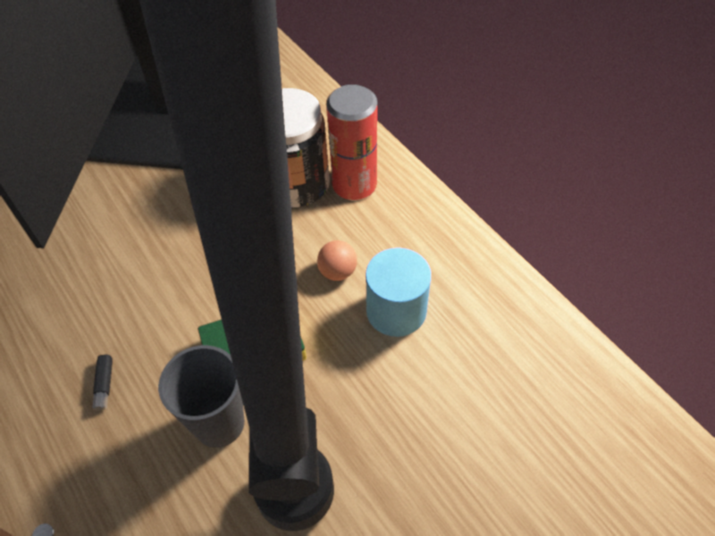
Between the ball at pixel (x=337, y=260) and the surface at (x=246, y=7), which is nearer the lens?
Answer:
The nearer one is the surface at (x=246, y=7).
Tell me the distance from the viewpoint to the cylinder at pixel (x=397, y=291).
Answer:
66.8 cm or so.
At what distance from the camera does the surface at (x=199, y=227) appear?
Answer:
The camera is 29.5 cm from the surface at (x=199, y=227).
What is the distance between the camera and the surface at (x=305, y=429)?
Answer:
About 49.3 cm.
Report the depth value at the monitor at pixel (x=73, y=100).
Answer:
About 69.4 cm from the camera.
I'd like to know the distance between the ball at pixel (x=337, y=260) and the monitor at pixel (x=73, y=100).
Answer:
The distance is about 30.5 cm.
